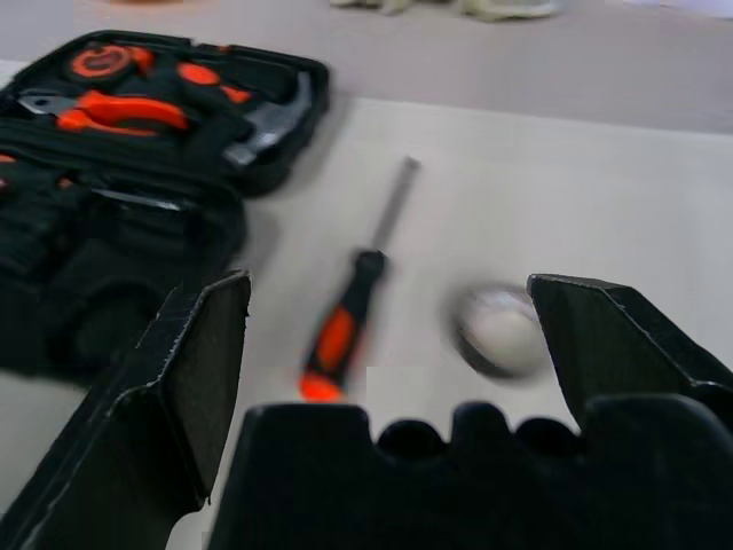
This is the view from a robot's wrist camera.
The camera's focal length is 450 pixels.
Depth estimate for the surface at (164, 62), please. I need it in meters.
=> Around 0.357 m.
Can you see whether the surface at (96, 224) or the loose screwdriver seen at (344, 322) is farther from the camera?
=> The surface at (96, 224).
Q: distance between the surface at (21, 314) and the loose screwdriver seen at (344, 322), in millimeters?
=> Around 169 mm.
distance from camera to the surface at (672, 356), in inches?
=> Around 2.5 in.
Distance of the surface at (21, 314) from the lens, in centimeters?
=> Around 23.3 cm.
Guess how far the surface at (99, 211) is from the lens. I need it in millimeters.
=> Around 276 mm.
